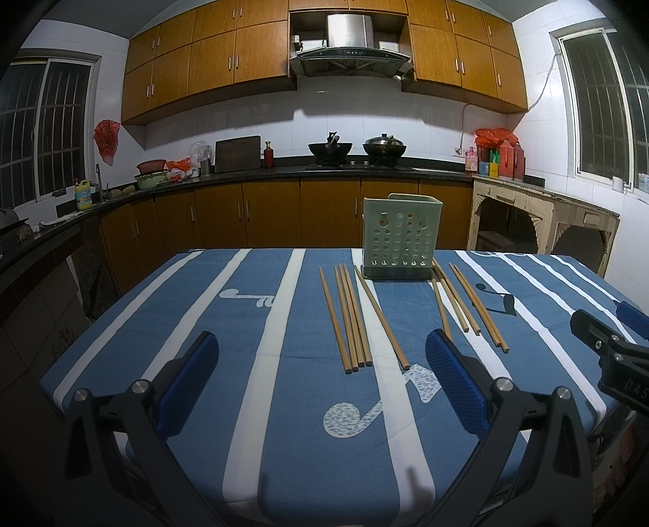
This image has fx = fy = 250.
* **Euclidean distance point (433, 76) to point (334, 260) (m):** 1.783
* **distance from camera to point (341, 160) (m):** 1.681
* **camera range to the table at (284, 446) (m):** 0.165
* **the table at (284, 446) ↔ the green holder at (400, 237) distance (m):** 0.353
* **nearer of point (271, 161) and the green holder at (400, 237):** green holder at (400, 237)
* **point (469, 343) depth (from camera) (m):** 0.271
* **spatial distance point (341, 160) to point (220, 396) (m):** 1.731
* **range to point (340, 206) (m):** 1.568
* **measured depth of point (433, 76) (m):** 1.320
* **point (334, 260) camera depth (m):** 0.522
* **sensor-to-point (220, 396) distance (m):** 0.209
